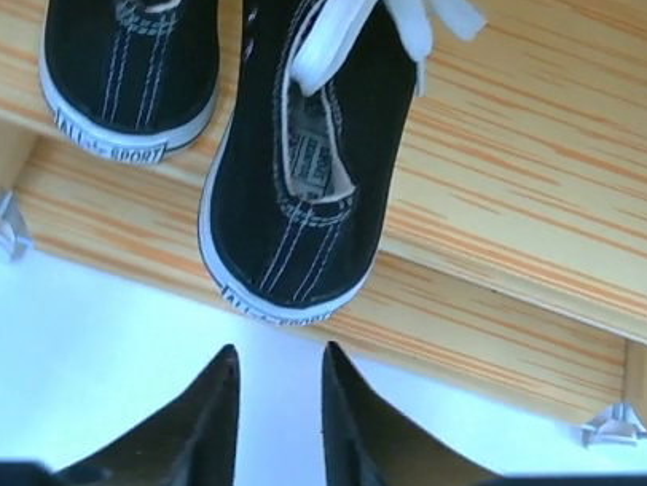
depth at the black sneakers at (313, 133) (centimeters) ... 18.5
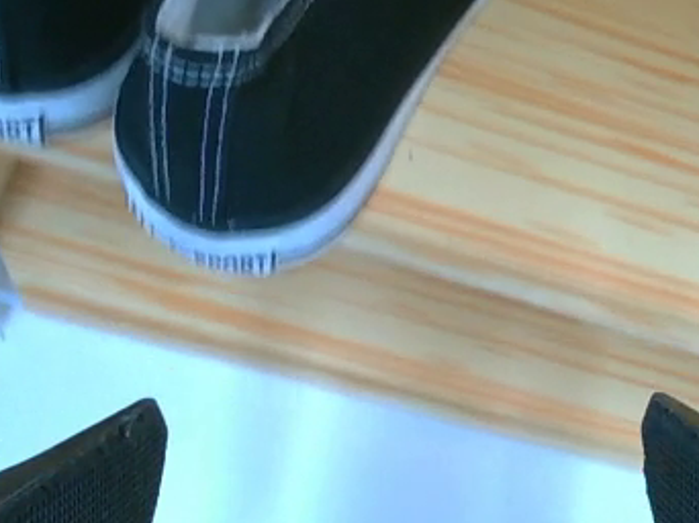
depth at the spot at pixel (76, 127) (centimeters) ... 20.3
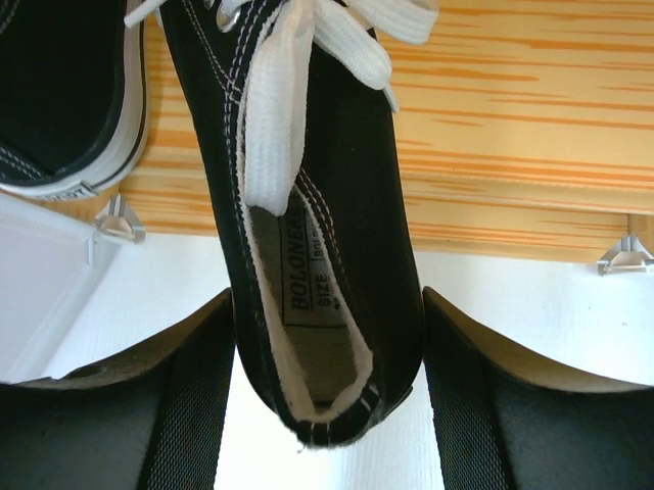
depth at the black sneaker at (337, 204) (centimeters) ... 11.1
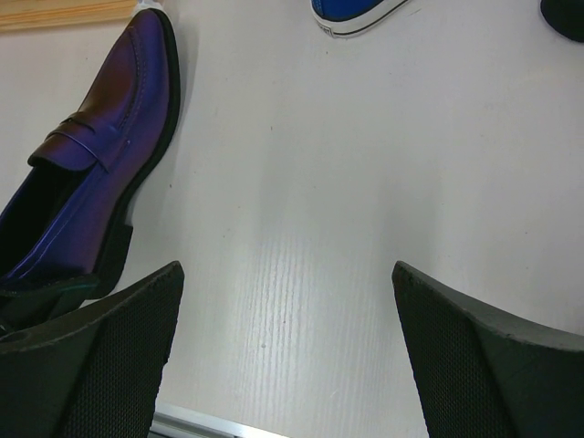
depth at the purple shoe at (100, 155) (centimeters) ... 30.6
